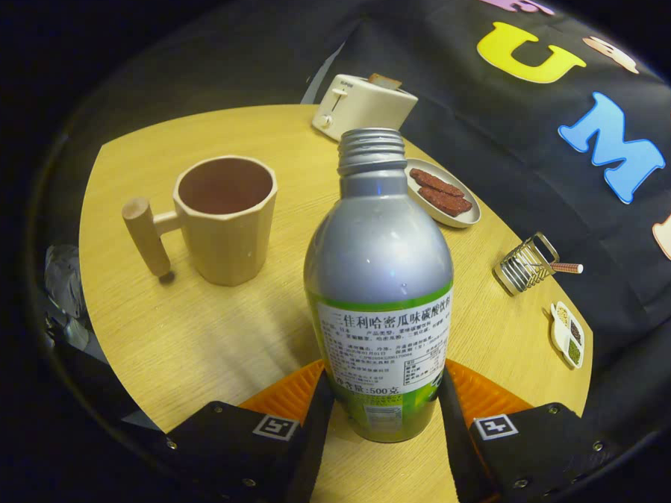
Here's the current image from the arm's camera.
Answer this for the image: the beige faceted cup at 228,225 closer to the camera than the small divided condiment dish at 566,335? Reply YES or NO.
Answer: YES
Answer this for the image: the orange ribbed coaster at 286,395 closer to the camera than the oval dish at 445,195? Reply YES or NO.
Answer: YES
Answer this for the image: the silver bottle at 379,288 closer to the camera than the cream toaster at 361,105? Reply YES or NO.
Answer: YES
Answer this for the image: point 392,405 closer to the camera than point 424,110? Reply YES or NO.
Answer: YES
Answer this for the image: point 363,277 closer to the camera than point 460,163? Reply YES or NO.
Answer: YES
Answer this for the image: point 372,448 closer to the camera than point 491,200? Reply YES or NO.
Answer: YES
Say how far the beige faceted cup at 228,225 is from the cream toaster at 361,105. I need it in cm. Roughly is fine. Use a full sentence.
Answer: The 3D distance between the beige faceted cup at 228,225 and the cream toaster at 361,105 comes to 38 centimeters.
